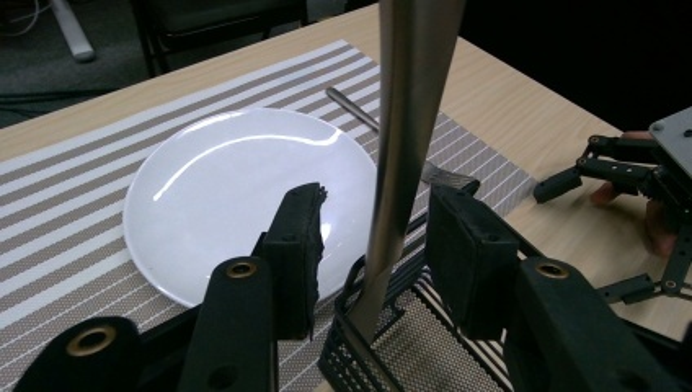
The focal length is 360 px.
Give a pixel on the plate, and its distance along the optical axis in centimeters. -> <235, 188>, 30 cm
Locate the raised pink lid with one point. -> not in frame
